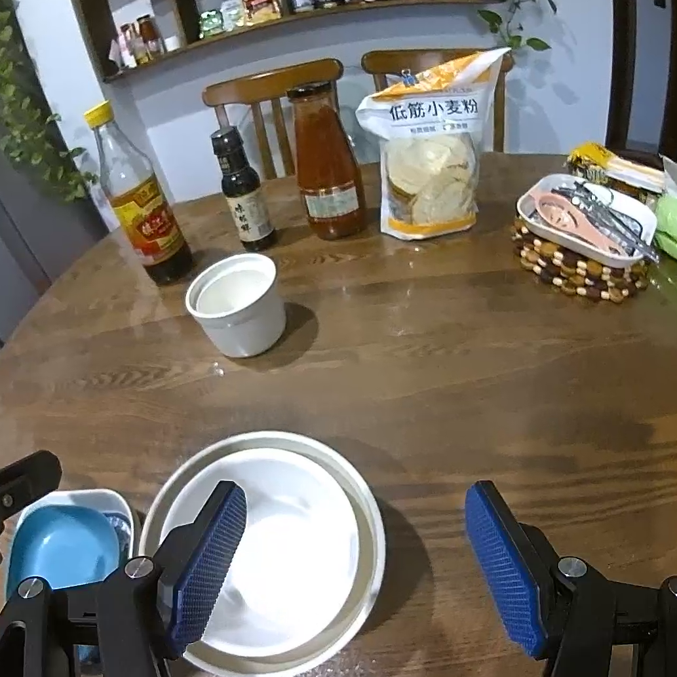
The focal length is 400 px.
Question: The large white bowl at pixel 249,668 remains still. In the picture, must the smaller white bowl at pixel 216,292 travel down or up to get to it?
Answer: down

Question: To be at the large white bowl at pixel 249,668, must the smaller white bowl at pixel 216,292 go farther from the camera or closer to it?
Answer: closer

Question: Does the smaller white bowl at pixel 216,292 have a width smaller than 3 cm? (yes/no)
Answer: no

